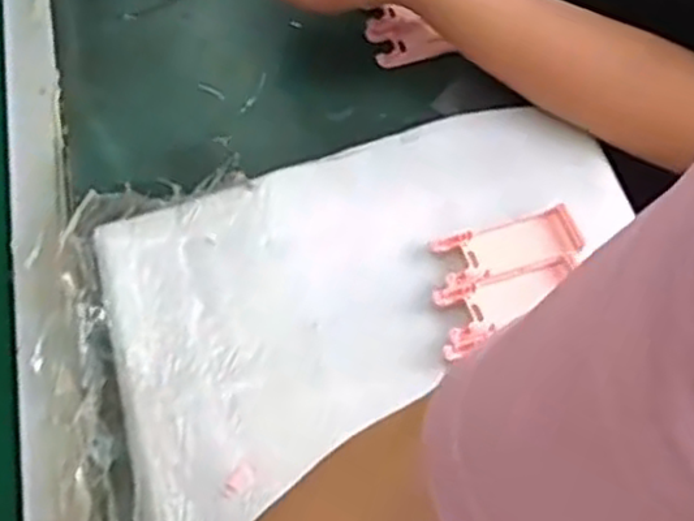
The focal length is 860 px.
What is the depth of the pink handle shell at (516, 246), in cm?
61.2
